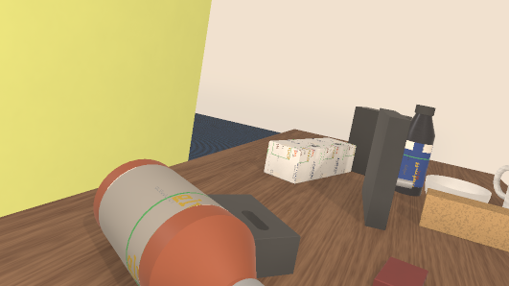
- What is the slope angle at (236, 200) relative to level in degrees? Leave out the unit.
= 0
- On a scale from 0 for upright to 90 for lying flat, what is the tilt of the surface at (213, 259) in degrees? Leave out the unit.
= 48
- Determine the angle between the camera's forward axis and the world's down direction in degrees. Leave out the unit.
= 79
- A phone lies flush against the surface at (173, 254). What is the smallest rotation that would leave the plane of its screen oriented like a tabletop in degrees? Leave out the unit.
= 62
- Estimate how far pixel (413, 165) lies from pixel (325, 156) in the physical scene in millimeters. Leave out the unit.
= 139
